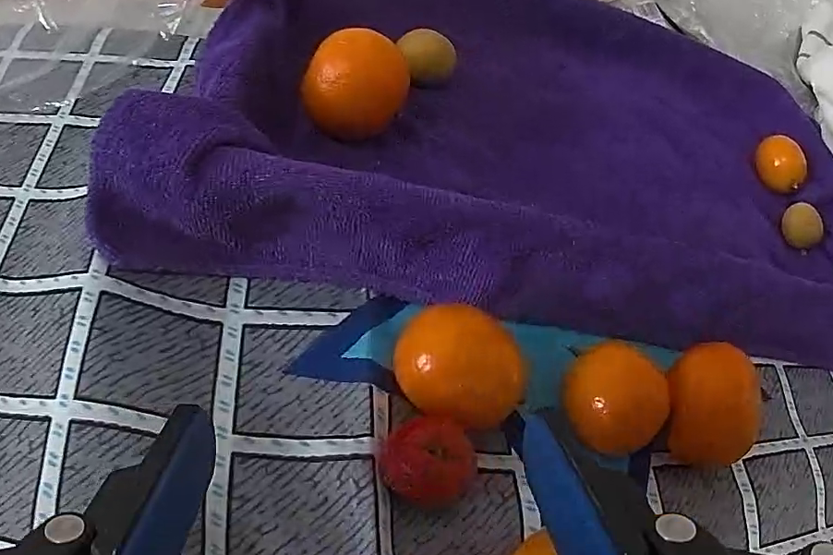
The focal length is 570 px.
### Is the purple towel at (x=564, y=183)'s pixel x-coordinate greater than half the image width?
yes

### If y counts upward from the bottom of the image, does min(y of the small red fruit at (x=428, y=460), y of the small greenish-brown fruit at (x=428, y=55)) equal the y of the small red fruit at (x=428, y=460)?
yes

